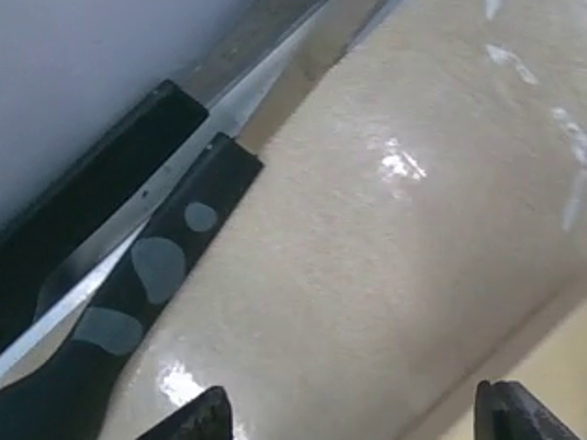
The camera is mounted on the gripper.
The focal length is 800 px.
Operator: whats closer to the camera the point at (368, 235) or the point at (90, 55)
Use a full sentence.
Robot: Of the point at (368, 235) and the point at (90, 55), the one in front from the camera's view is the point at (90, 55).
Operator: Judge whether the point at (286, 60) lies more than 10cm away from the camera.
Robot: yes
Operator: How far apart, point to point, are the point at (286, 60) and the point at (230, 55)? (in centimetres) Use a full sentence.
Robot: The 3D distance between the point at (286, 60) and the point at (230, 55) comes to 1.6cm.
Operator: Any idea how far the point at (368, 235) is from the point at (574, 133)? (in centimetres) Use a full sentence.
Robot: From the point at (368, 235) to the point at (574, 133) it is 6.7cm.
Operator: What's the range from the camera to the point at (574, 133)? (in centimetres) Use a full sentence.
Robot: The estimated depth of the point at (574, 133) from the camera is 22.3cm.
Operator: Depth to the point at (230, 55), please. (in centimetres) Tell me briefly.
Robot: Measured from the camera, the point at (230, 55) is 24.4cm away.
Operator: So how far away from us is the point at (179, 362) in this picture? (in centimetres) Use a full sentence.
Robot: In camera coordinates, the point at (179, 362) has a depth of 24.9cm.
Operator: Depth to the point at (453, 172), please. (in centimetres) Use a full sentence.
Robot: As far as I can tell, the point at (453, 172) is 23.1cm from the camera.
